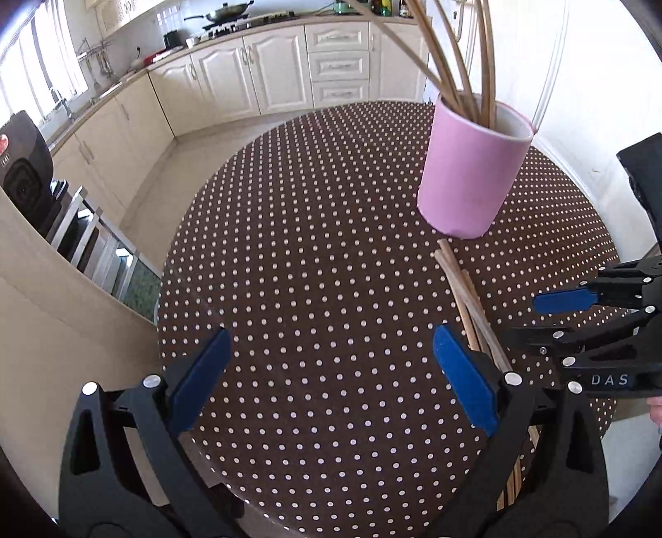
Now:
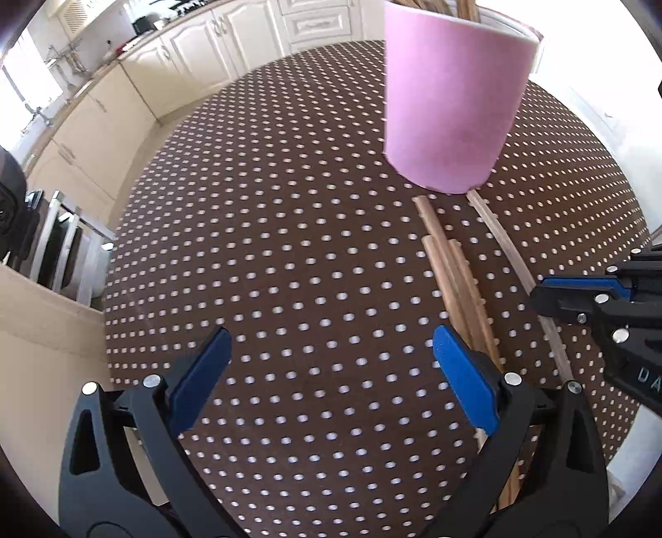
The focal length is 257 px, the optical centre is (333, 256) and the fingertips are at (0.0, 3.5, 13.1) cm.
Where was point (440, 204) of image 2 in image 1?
[456, 247]
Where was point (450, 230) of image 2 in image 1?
[464, 268]
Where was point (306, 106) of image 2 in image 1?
[344, 156]
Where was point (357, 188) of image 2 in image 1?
[395, 231]
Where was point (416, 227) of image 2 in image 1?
[439, 264]
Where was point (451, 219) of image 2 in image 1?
[464, 260]
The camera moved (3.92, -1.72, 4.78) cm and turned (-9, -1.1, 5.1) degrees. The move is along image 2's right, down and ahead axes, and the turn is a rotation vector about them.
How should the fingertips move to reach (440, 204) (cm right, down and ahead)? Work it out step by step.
In image 1: (456, 247)
Lens distortion: too large to triangulate
Estimated depth ≈ 14.4 cm
Right of the camera ≈ 6.5 cm
Down from the camera ≈ -3.2 cm
From the fingertips = (right, down, depth) − fingertips = (6.5, -3.2, 14.4) − (0.0, 3.5, 13.1) = (6.5, -6.7, 1.3) cm
Between the fingers? no
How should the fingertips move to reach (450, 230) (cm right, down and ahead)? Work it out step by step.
In image 1: (464, 268)
Lens distortion: too large to triangulate
Estimated depth ≈ 13.6 cm
Right of the camera ≈ 6.7 cm
Down from the camera ≈ -1.5 cm
From the fingertips = (right, down, depth) − fingertips = (6.7, -1.5, 13.6) − (0.0, 3.5, 13.1) = (6.7, -5.0, 0.5) cm
Between the fingers? no
